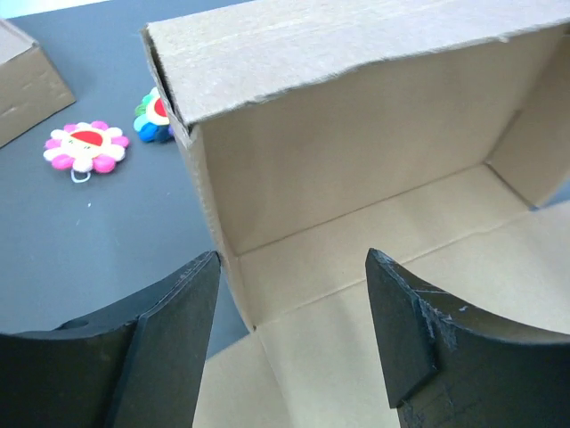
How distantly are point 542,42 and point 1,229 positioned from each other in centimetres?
41.5

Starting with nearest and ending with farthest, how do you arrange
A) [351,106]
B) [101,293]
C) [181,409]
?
[181,409] → [351,106] → [101,293]

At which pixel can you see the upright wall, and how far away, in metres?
[356, 152], 0.226 metres

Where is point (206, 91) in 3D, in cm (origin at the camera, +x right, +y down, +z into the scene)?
(-2.6, -3.8, 10.8)

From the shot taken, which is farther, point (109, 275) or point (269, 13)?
point (109, 275)

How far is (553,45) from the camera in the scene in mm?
215

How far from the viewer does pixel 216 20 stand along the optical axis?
12.7 centimetres

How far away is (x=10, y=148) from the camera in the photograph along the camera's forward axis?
329 millimetres

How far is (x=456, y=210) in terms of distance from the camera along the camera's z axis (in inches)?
11.73

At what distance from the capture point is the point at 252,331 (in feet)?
0.803

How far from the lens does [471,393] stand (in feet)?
0.206

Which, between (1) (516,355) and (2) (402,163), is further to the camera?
(2) (402,163)

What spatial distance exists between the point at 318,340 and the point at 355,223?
100mm

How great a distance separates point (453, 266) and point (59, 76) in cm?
40.2

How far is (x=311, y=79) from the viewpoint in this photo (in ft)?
0.371

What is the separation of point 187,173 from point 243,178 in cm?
13.3

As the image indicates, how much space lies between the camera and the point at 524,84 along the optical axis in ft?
0.777

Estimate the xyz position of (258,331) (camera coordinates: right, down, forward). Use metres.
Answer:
(-0.022, 0.083, 0.247)
